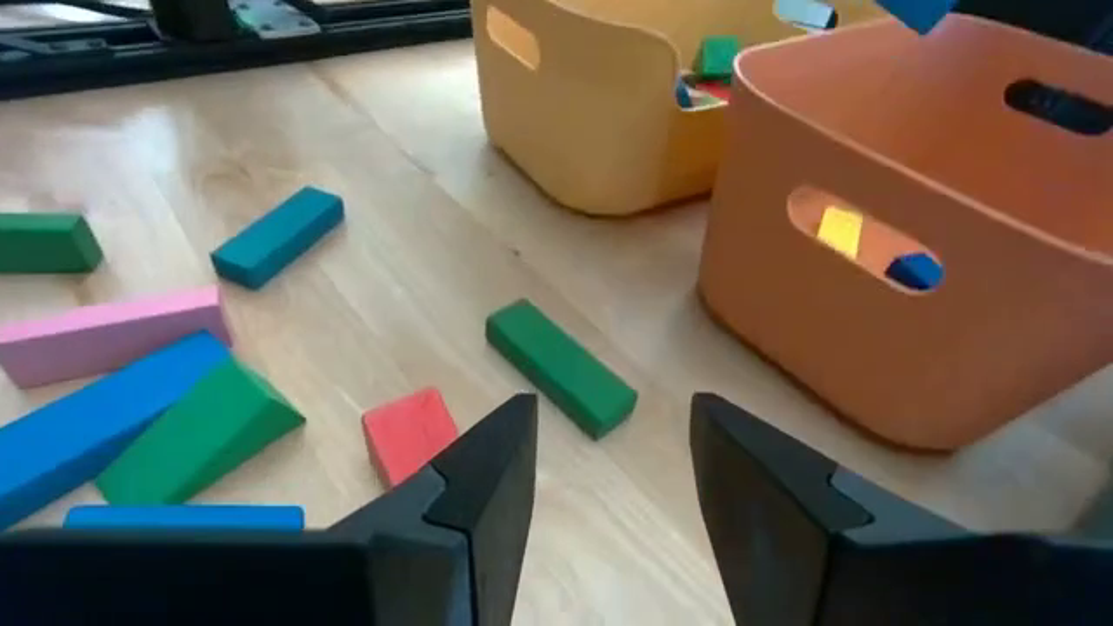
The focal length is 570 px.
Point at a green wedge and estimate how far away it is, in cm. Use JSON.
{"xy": [199, 432], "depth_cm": 19.9}
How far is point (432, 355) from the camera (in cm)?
25.7
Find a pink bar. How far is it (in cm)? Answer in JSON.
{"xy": [106, 334], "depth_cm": 21.6}
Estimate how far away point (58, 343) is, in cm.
21.1
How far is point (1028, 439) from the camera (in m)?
0.265
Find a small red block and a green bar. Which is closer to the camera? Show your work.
Small red block: pixel (409, 428), depth ≈ 20.3 cm
Green bar: pixel (557, 364), depth ≈ 24.5 cm
Depths: 20.3 < 24.5
Closer: small red block
